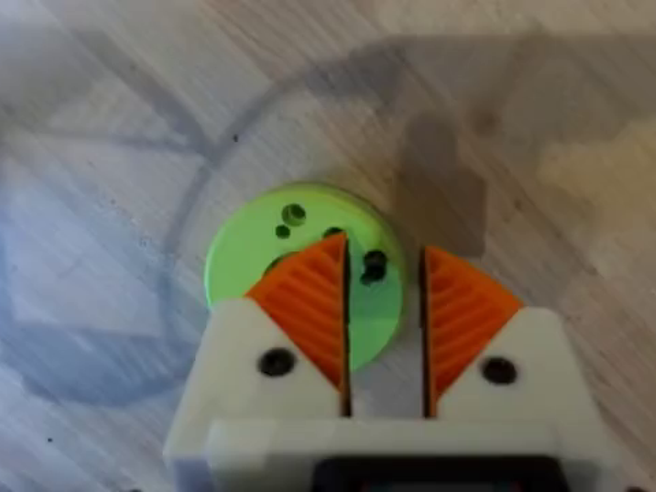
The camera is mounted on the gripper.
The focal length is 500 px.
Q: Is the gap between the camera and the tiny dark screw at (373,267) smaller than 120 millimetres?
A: no
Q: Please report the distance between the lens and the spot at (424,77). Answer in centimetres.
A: ~20.0 centimetres
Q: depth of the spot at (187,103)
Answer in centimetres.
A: ~21.9 centimetres
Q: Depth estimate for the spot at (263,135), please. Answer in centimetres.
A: ~21.8 centimetres
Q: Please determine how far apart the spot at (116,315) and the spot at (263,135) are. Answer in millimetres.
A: ~117 millimetres
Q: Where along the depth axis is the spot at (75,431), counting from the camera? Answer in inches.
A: ~11.1 inches
